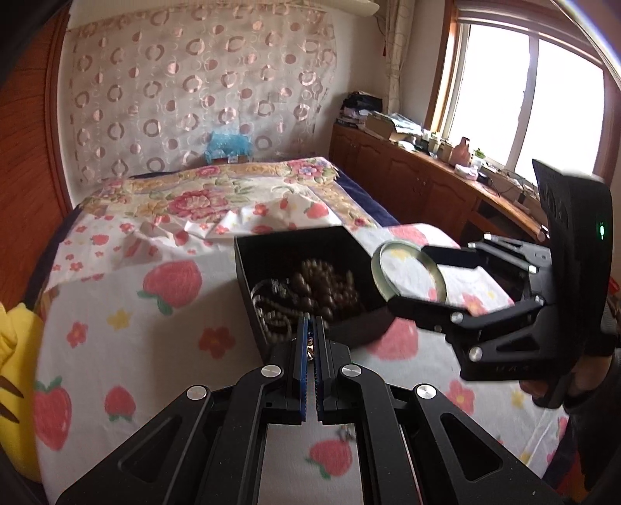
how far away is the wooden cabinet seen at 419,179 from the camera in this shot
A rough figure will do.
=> 53 in
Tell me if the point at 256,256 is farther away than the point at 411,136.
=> No
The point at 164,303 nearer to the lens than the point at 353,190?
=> Yes
